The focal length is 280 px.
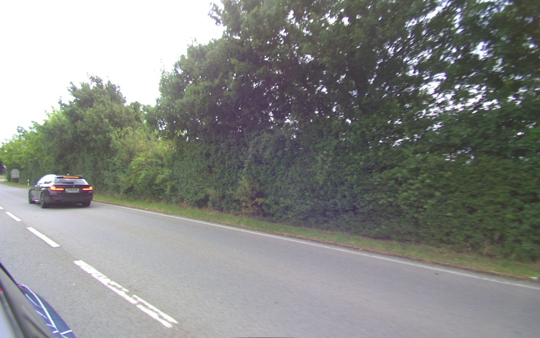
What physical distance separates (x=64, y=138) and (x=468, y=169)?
26.9m

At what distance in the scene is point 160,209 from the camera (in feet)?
38.9

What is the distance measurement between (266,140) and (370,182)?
373 cm

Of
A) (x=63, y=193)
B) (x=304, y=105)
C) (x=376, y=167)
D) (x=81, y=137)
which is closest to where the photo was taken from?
(x=376, y=167)

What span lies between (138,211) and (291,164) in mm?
6423

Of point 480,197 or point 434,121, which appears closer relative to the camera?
point 480,197

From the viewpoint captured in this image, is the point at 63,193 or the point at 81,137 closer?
the point at 63,193

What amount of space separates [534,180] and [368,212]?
3.30 m

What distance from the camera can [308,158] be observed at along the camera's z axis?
858 centimetres

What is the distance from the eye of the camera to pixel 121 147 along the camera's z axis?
54.7ft

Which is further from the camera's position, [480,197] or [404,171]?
[404,171]

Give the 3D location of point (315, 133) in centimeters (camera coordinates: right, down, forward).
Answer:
(146, -97, 821)

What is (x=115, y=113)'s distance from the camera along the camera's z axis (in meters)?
19.0

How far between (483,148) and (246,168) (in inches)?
277

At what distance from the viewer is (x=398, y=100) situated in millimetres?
6773

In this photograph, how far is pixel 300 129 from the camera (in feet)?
28.4

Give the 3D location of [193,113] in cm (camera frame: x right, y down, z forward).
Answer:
(-295, -215, 1139)

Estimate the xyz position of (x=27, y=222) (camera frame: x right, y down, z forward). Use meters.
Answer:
(-6.99, 1.54, 8.22)

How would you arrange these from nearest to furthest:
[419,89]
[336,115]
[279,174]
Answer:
[419,89] < [336,115] < [279,174]

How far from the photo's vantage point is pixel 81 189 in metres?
11.7

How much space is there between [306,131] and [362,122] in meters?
1.74

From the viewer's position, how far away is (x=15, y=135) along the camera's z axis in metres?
42.1

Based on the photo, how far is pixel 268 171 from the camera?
9.63m
